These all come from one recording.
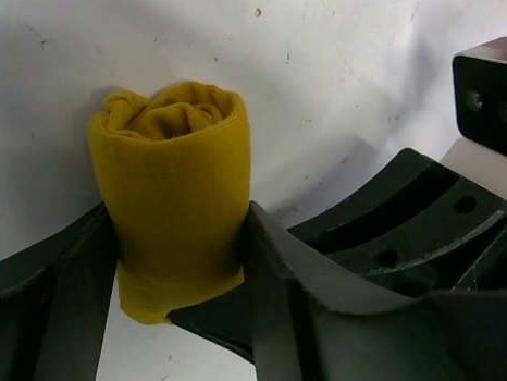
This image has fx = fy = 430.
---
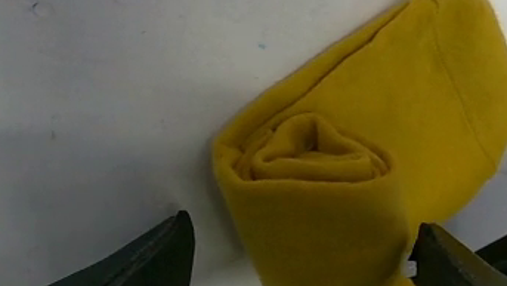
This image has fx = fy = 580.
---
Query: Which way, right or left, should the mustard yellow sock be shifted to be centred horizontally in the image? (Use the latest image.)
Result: Left
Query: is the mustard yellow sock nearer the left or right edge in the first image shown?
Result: Left
